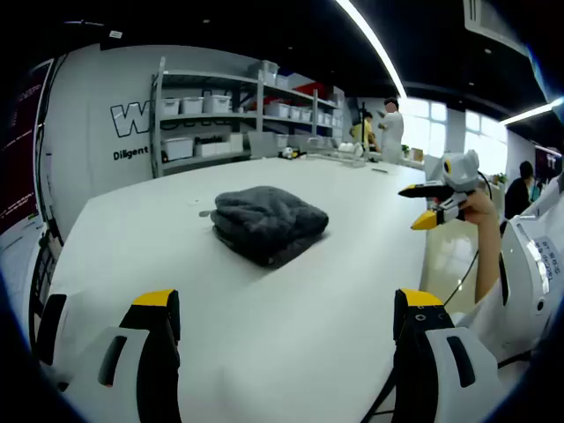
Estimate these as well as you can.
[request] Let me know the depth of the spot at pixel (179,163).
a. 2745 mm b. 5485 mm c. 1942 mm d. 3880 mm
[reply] c
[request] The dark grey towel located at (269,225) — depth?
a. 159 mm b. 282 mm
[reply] b
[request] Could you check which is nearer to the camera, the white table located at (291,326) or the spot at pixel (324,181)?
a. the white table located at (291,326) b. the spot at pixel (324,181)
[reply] a
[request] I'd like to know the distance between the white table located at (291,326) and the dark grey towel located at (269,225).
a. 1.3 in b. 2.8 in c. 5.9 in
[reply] c
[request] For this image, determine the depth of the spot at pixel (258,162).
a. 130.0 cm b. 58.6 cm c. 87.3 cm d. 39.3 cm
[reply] a
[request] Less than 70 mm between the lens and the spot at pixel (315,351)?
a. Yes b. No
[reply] b
